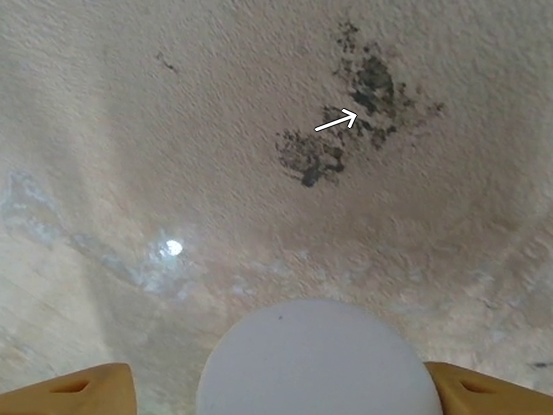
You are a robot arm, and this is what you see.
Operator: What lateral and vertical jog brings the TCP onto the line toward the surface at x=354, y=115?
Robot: 1.2 centimeters to the right and 5.2 centimeters up
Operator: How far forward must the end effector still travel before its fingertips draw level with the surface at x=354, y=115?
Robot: about 0.6 centimeters
